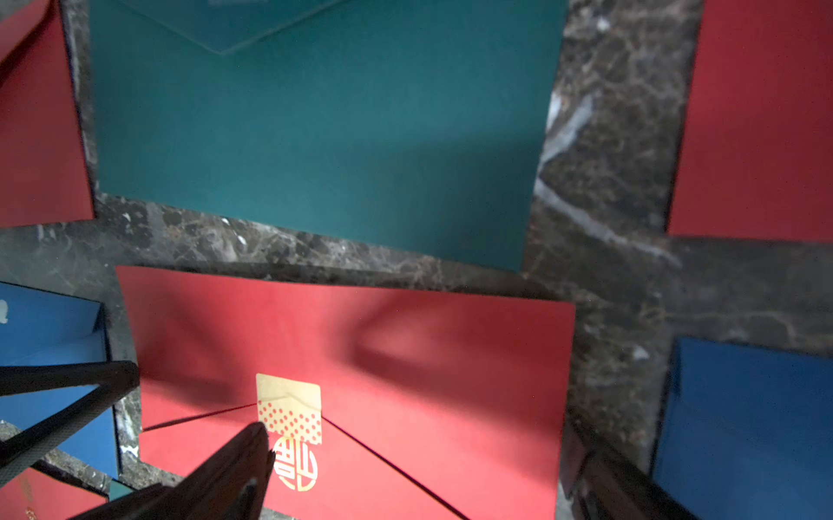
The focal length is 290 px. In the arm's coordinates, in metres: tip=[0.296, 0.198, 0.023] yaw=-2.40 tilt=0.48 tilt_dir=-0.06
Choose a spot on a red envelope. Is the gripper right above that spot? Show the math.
Red envelope: at (441, 372)
Going straight down, the gripper lands at: (427, 408)
Gap right in the image ≈ 0.005 m
Gap up in the image ≈ 0.014 m
Image right, in the arm's axes = (cos(yaw), sin(yaw)) = (cos(-2.40), sin(-2.40)) = (-0.737, -0.675)
Image up, in the arm's axes = (-sin(yaw), cos(yaw)) = (0.675, -0.737)
Move = gap right × image right + gap up × image up = 0.005 × (-0.737, -0.675) + 0.014 × (0.675, -0.737) = (0.006, -0.014) m
Target = tip + move = (0.296, 0.198) + (0.006, -0.014) = (0.302, 0.184) m
Length of the move = √(0.006² + (-0.014)²) = 0.015 m
Lined up (within 0.02 m)? 0.015 < 0.02, so yes
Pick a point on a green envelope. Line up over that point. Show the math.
Green envelope: at (357, 121)
Going straight down, the gripper lands at: (427, 408)
Gap right in the image ≈ -0.028 m
Gap up in the image ≈ 0.098 m
Image right, in the arm's axes = (cos(yaw), sin(yaw)) = (cos(-2.40), sin(-2.40)) = (-0.737, -0.675)
Image up, in the arm's axes = (-sin(yaw), cos(yaw)) = (0.675, -0.737)
Move = gap right × image right + gap up × image up = -0.028 × (-0.737, -0.675) + 0.098 × (0.675, -0.737) = (0.087, -0.053) m
Target = tip + move = (0.296, 0.198) + (0.087, -0.053) = (0.383, 0.145) m
Length of the move = √(0.087² + (-0.053)²) = 0.102 m
Lined up to begin with (within 0.02 m)? 0.102 ≥ 0.02, so no
